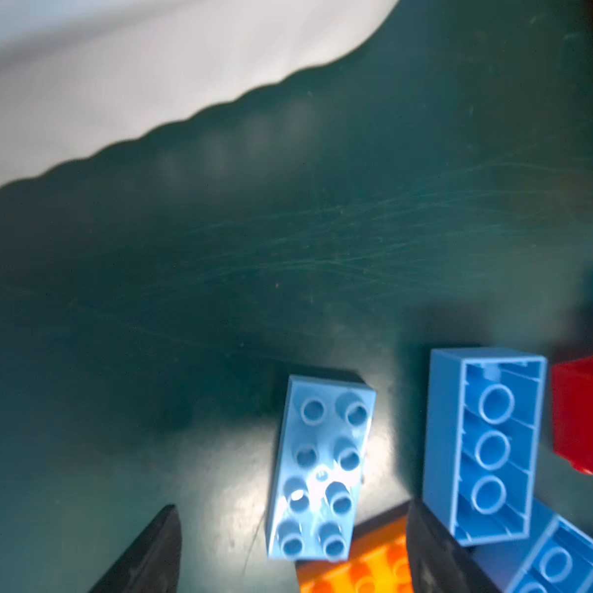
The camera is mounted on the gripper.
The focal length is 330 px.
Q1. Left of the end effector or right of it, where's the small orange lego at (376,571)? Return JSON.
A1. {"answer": "right"}

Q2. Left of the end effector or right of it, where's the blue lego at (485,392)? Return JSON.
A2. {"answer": "right"}

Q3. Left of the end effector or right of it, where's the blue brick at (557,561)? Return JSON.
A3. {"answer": "right"}

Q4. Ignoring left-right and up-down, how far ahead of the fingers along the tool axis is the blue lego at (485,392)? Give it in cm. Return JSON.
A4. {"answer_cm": 2.9}

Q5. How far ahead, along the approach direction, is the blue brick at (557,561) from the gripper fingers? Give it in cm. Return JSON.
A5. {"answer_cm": 1.5}

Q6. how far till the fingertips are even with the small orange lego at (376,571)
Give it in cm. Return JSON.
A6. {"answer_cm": 1.1}

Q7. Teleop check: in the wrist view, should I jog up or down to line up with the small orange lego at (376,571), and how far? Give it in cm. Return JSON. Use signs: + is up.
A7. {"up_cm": -5.4}

